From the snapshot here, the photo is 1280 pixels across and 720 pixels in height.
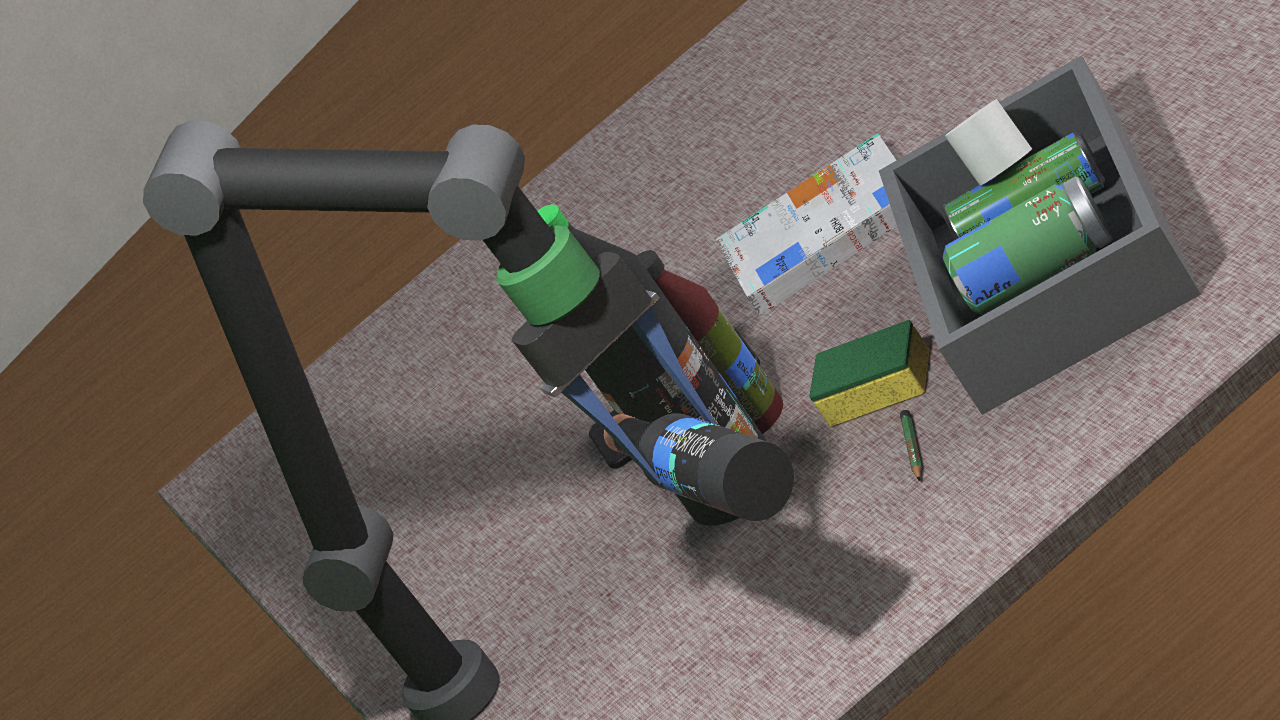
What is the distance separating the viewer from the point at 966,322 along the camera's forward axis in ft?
10.400

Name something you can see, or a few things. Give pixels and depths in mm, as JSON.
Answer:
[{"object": "book", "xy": [811, 227], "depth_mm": 3377}, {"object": "pencil", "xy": [911, 443], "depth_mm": 3072}]

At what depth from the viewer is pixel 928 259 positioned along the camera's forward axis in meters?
3.170

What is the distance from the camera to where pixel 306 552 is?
136.68 inches

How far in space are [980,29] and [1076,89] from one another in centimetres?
29.4

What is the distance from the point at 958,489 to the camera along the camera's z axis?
9.861 ft

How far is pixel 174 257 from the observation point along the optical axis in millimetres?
5904

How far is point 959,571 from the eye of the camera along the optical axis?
2925 millimetres

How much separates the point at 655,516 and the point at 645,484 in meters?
0.053

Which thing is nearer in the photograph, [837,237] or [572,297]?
[572,297]

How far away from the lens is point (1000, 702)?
402.2cm

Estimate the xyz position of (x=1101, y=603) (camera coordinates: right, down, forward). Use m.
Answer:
(0.493, 0.260, 4.055)

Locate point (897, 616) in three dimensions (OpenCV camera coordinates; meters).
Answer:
(0.198, 0.198, 2.925)

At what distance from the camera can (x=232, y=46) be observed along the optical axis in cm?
612.0

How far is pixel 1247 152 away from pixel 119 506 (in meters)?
2.600

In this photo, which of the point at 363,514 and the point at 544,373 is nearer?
the point at 544,373

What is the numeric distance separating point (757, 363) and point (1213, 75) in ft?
1.525

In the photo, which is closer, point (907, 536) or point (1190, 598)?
point (907, 536)
